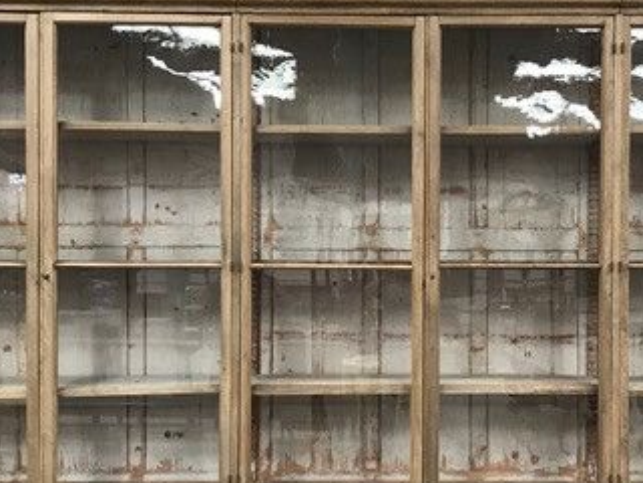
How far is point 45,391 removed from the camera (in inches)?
126

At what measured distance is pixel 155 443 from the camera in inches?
138

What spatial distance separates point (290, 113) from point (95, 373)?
4.08ft

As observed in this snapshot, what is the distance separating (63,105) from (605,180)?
1.99m

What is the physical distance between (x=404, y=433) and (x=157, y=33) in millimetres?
1744

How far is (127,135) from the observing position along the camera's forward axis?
11.2 ft

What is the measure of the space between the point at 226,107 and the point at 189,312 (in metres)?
0.79

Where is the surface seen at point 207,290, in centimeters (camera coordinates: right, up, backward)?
(-42, -19, -332)

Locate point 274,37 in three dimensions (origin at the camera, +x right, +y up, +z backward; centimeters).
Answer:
(-17, 74, -328)

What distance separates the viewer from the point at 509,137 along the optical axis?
10.7 ft

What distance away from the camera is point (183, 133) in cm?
332

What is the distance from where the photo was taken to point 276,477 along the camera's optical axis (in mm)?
3356

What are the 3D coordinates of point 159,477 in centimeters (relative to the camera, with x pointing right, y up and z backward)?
(-63, -93, -348)

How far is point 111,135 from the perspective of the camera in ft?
11.2

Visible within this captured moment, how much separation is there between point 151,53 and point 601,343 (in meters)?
1.97

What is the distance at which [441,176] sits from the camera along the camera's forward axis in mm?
3211

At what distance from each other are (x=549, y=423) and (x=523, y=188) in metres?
0.92

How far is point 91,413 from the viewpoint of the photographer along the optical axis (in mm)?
3441
